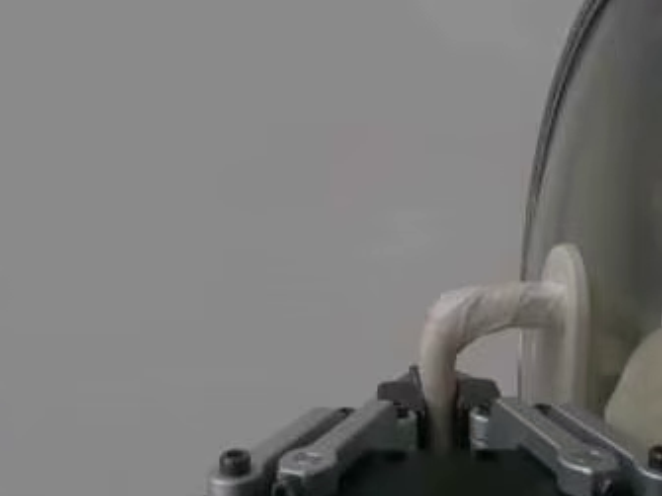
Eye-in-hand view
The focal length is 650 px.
What's the camera's distance to point x=172, y=334? Use cm. Round it.
=> around 51 cm
So how far away from us is point x=479, y=198 in this picture? Use cm. Round it.
=> around 53 cm
depth of point x=208, y=194
Use cm. Round it.
=> around 52 cm
Please tell me the depth of point x=366, y=145 as seen from the camera. Use cm. Round it.
=> around 53 cm
How far does the camera sit from point x=230, y=289? Use cm. Round it.
=> around 51 cm
